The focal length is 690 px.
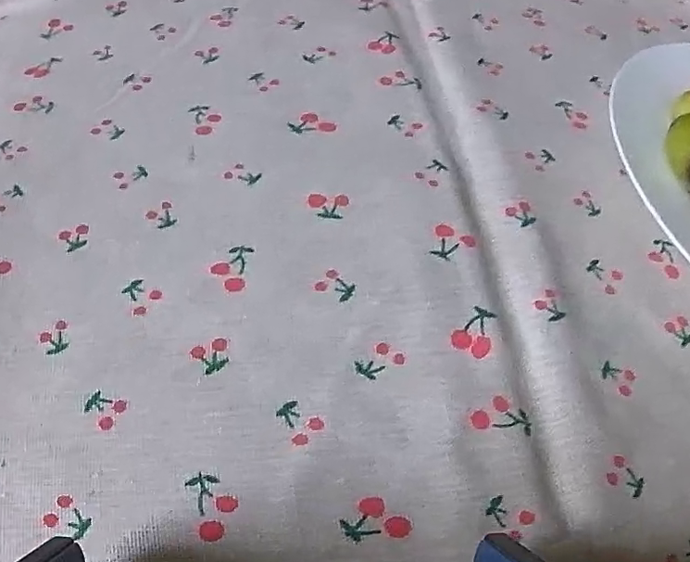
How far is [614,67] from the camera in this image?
309 mm

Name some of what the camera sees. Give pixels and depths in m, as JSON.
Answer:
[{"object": "white plate", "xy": [651, 146], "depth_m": 0.255}]

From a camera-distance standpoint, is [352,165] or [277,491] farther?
[352,165]

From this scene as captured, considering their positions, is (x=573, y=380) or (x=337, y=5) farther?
(x=337, y=5)

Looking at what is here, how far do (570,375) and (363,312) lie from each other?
65 mm

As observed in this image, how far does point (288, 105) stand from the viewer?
0.270m

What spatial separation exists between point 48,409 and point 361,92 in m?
0.175

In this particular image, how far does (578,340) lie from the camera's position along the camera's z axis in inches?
8.12

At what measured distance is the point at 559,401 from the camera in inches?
7.62

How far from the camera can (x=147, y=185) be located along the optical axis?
0.779ft

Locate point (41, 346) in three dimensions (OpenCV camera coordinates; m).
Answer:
(-0.091, 0.018, 0.192)

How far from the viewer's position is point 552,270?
0.223m

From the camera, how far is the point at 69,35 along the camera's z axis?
300 mm

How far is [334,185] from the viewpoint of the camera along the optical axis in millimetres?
242

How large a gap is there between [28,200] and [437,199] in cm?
14.5

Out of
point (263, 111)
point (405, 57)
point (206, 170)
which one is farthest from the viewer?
point (405, 57)

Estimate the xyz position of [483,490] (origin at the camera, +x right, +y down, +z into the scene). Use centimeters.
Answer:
(3.7, 5.4, 17.4)

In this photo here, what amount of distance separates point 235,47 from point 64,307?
0.493 ft
